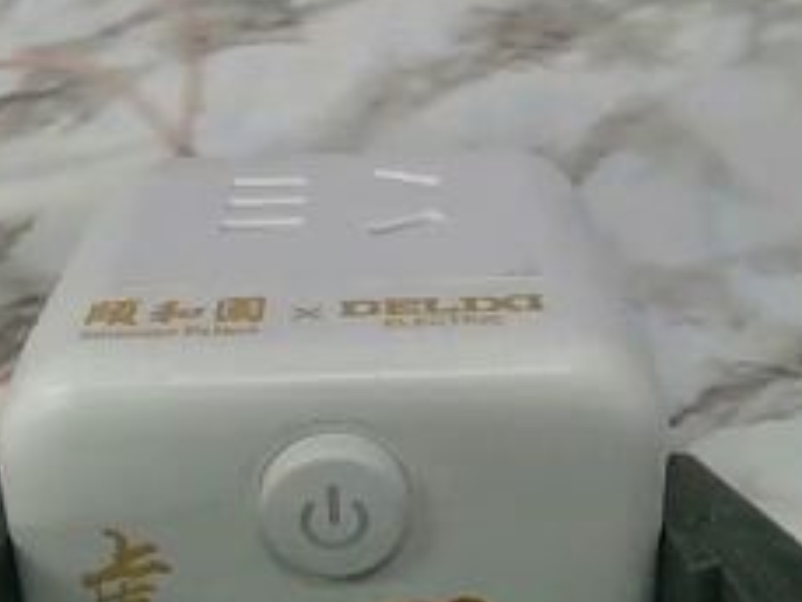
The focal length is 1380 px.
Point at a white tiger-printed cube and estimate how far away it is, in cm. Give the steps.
Position in the image: (320, 509)
Endpoints: (13, 523), (657, 500)
Apparent span = √((657 − 13)² + (523 − 500)²) = 644 px
True span ≈ 5.4 cm
Depth = focal length × true span ÷ apparent span = 1380 × 5.4 ÷ 644 = 11.6 cm
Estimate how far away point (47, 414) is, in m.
0.11
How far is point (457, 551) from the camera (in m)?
0.12
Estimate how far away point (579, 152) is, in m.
0.47
